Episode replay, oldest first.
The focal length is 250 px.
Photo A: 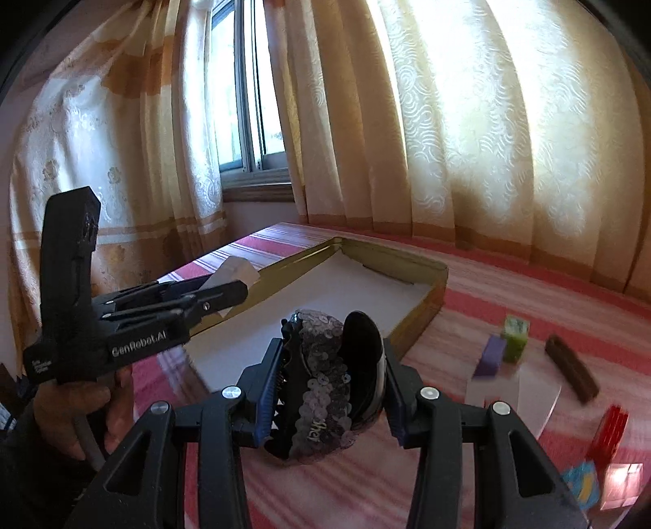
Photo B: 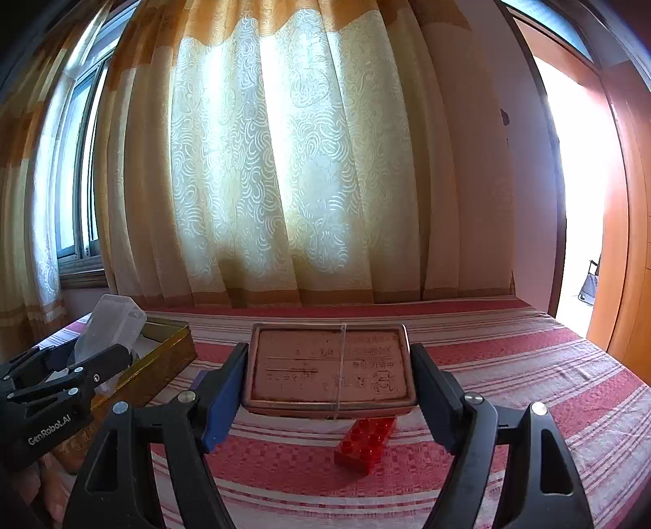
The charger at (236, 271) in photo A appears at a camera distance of 7.3 inches.
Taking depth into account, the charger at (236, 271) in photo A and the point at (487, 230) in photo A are 17.2 inches apart.
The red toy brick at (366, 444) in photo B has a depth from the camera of 6.5 inches.
